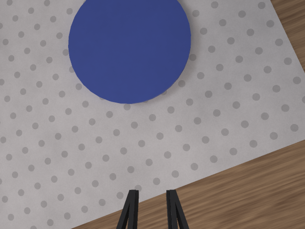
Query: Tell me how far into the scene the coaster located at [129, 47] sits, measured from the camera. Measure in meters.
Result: Approx. 0.190 meters
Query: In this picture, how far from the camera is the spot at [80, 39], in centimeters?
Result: Approx. 19.5 centimeters
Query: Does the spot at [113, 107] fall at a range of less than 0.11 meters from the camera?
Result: No
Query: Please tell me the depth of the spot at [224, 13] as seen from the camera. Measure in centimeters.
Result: Approx. 18.6 centimeters
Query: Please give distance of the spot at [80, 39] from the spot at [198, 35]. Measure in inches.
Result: Approx. 3.5 inches
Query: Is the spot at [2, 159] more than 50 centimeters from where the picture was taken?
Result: No
